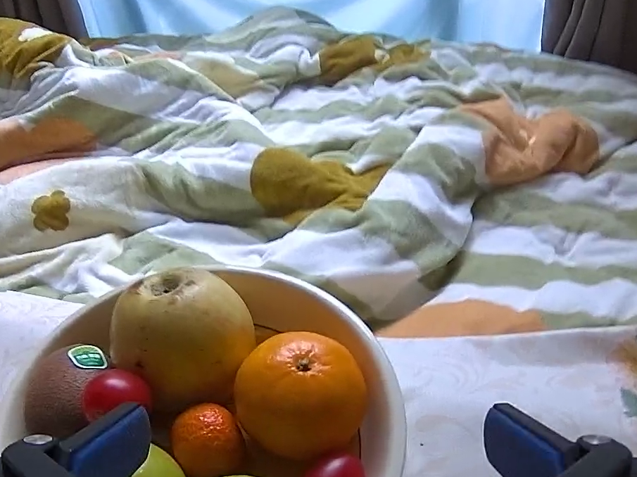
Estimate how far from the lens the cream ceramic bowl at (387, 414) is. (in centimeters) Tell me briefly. The cream ceramic bowl at (387, 414) sits 21.7 cm from the camera.
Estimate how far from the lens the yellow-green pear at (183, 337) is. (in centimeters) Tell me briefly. The yellow-green pear at (183, 337) sits 22.7 cm from the camera.
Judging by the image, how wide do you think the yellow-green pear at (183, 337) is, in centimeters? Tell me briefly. The physical width of the yellow-green pear at (183, 337) comes out to 7.1 cm.
